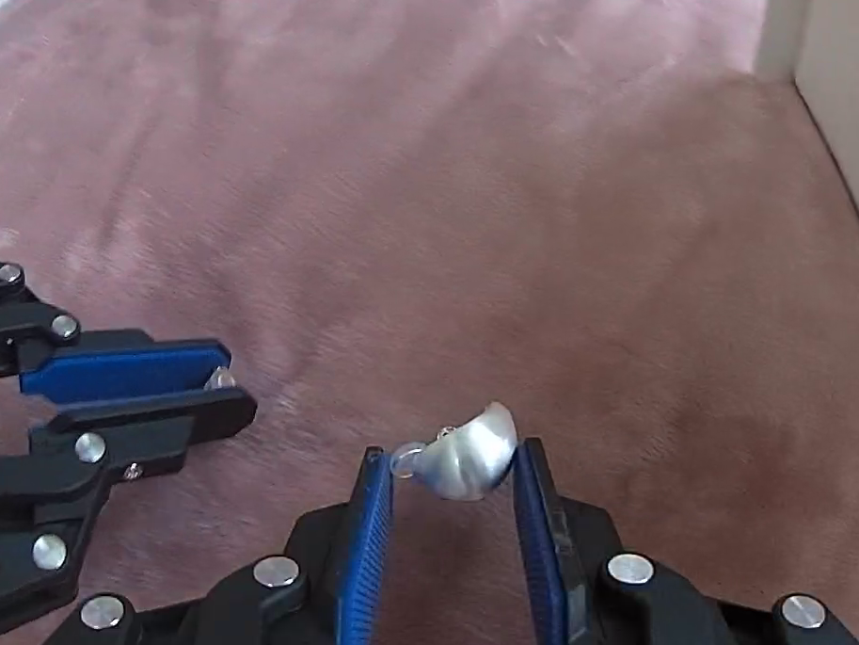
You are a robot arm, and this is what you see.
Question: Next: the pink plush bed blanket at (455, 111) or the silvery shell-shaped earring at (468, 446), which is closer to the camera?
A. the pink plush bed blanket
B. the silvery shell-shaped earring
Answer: B

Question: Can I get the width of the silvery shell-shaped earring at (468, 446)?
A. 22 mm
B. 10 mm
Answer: A

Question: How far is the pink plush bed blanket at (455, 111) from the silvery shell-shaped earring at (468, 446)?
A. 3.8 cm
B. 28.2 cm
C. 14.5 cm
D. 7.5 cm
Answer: C

